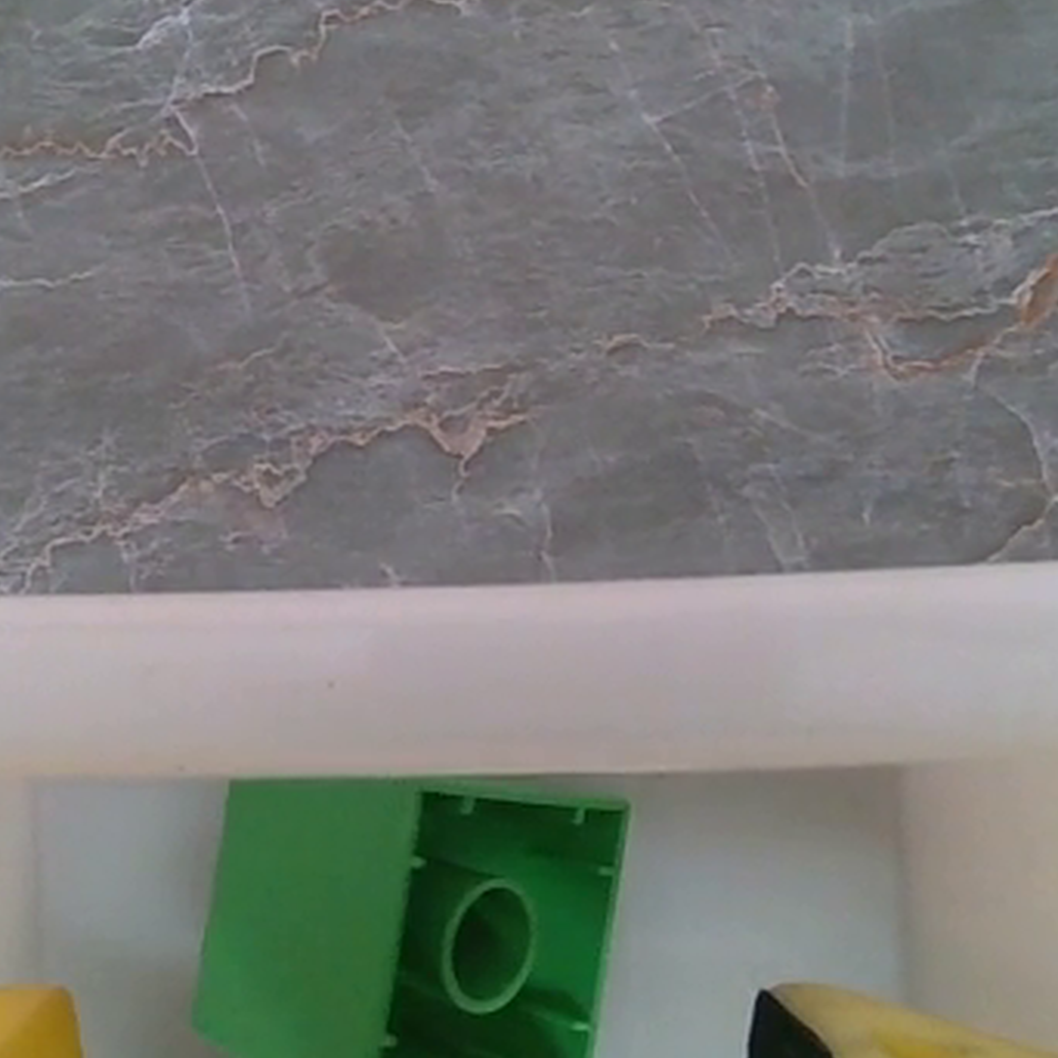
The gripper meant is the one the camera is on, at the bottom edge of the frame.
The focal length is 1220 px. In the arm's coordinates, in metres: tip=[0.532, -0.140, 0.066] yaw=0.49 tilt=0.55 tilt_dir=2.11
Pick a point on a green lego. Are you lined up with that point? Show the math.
Green lego: at (477, 969)
Spot straight below the gripper: (387, 996)
Offset right in the picture ≈ 0.009 m
Offset up in the picture ≈ 0.002 m
Picture right, in the arm's axes = (cos(yaw), sin(yaw)) = (cos(0.49), sin(0.49)) = (0.882, 0.471)
Picture up, in the arm's axes = (-sin(yaw), cos(yaw)) = (-0.471, 0.882)
Move = offset right × picture right + offset up × picture up = 0.009 × (0.882, 0.471) + 0.002 × (-0.471, 0.882) = (0.007, 0.006) m
Goal = tip + move = (0.532, -0.140) + (0.007, 0.006) = (0.539, -0.134) m
Length of the move = √(0.007² + 0.006²) = 0.009 m
Lined up (within 0.02 m)? 0.009 < 0.02, so yes
